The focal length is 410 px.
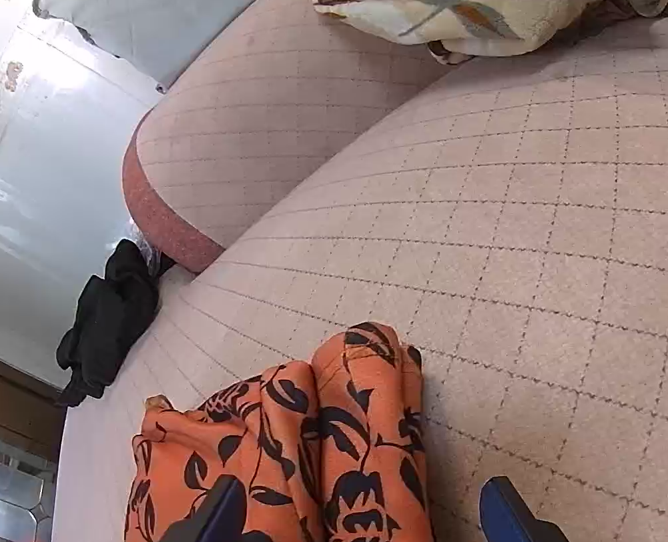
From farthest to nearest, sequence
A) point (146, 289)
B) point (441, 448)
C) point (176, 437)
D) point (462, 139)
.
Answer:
point (146, 289) > point (462, 139) > point (176, 437) > point (441, 448)

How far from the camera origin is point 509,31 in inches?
10.21

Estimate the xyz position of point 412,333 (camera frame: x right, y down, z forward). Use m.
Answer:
(0.043, 0.034, 0.221)

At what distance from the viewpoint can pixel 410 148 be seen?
13.34 inches

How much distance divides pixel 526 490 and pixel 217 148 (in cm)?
48.8

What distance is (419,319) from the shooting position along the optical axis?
0.223 m

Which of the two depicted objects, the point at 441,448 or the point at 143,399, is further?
the point at 143,399

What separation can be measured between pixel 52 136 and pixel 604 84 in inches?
36.25

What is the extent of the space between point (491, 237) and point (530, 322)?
0.209 feet

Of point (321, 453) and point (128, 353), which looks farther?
point (128, 353)

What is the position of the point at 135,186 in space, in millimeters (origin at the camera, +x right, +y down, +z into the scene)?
(-289, -138, 551)

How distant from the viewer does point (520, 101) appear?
0.274 meters

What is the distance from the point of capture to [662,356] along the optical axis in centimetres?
12.0

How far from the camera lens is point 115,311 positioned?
0.546 metres

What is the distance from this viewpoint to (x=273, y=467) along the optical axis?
15.6 cm

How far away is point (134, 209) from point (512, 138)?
52.5cm

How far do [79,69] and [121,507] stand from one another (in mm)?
761

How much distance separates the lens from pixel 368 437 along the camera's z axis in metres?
0.155

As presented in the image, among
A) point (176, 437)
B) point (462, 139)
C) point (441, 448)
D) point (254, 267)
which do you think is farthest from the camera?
point (254, 267)

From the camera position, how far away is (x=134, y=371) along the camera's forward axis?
20.90 inches

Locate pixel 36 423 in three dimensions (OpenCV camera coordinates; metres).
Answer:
(-0.927, 0.396, 0.953)

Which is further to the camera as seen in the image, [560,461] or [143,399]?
[143,399]

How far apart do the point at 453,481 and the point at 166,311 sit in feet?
1.672
